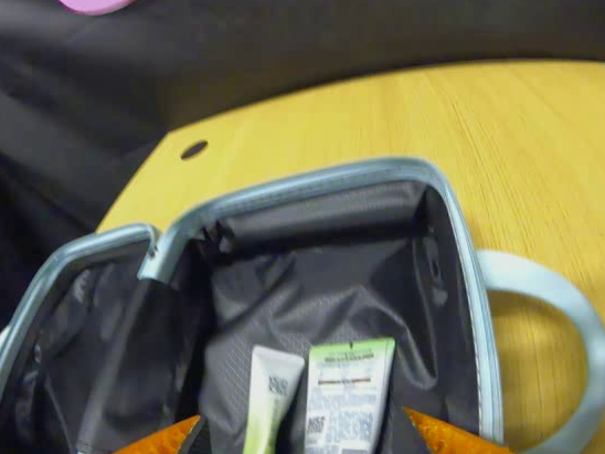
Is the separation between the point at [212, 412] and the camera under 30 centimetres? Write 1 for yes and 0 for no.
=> 1
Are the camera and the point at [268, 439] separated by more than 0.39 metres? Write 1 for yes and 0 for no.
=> 0
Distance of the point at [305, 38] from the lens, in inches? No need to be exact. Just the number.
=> 20
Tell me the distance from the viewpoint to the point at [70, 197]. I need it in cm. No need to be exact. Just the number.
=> 76
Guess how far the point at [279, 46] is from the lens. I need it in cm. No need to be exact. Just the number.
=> 53
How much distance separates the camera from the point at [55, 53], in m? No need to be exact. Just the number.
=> 0.48
